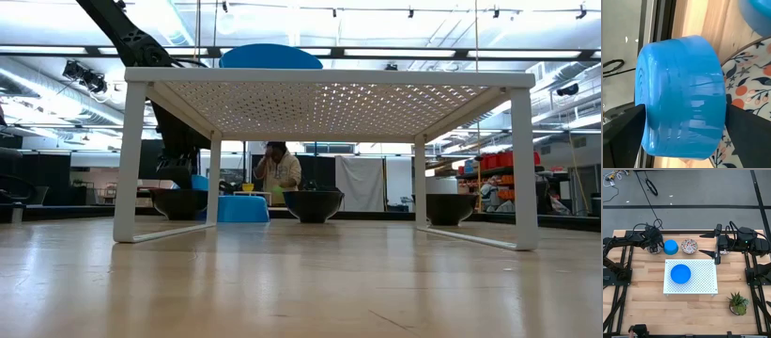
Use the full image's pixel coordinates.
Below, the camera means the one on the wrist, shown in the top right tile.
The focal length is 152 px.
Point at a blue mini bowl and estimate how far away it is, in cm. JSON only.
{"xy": [680, 95], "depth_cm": 9.2}
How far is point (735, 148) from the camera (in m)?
0.091
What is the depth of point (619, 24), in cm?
161.4
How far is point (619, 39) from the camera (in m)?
1.646
